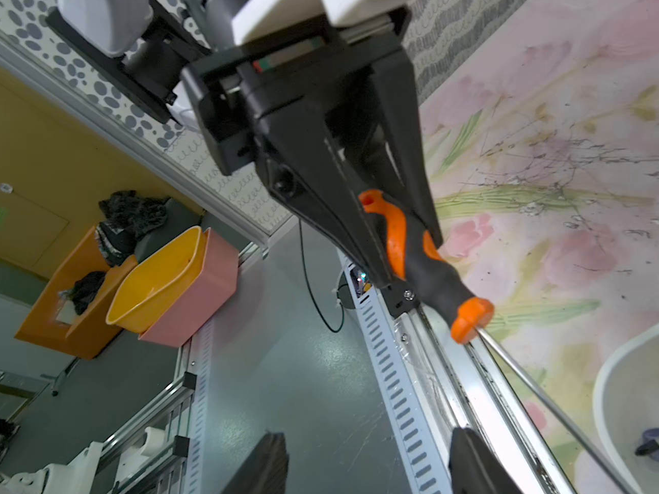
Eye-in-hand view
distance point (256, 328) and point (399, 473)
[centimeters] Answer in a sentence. The vector from point (256, 328) to point (399, 473) has a length of 38.3 centimetres.
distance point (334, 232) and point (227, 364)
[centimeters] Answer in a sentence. The vector from point (334, 232) to point (227, 364) has a length of 57.2 centimetres.
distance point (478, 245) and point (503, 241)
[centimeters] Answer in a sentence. The vector from point (478, 245) to point (503, 241) has a length of 3.0 centimetres.
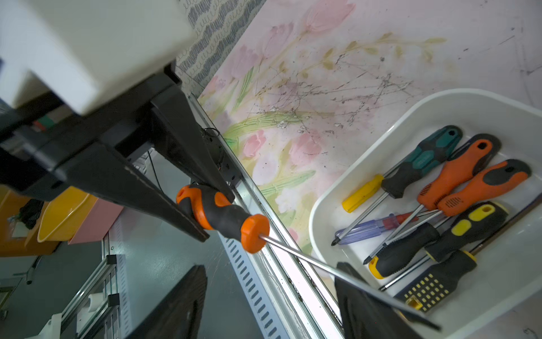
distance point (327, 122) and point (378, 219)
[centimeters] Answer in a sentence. The vector from point (327, 122) to point (378, 219) has a length of 17.7 centimetres.
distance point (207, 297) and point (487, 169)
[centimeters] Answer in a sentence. The vector from point (207, 297) to point (487, 169) has a length of 47.1 centimetres.
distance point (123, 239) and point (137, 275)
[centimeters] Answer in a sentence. The vector from point (123, 239) to point (137, 275) has a length of 15.5 centimetres.
